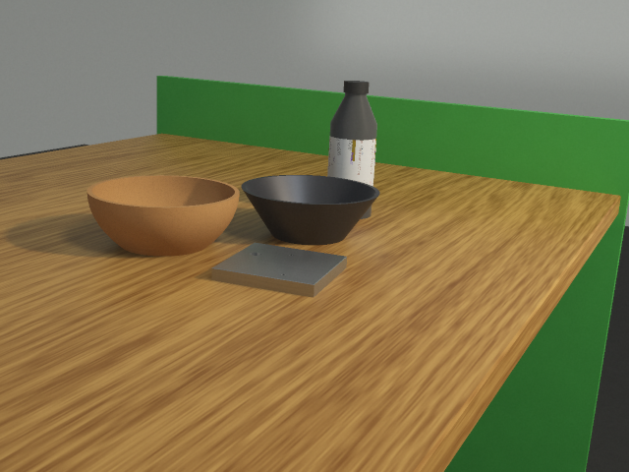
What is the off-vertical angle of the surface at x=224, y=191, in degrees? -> 8 deg.
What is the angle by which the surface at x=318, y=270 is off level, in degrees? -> 0 deg.
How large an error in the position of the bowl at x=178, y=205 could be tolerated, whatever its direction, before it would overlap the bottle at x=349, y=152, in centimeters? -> 15.5 centimetres.
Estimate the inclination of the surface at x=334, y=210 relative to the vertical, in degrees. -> 34 deg.
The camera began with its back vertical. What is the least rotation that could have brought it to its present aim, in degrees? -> 15 deg.
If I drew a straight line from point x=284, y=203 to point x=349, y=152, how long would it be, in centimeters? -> 16.8 centimetres.
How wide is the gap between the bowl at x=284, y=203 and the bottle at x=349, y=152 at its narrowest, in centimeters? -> 1.4 centimetres.
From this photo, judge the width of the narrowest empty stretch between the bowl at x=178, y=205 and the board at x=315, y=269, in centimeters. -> 3.2 centimetres.
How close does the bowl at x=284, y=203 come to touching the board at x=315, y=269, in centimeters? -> 3.9 centimetres.
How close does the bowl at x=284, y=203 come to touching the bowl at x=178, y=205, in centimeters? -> 0.9 centimetres.
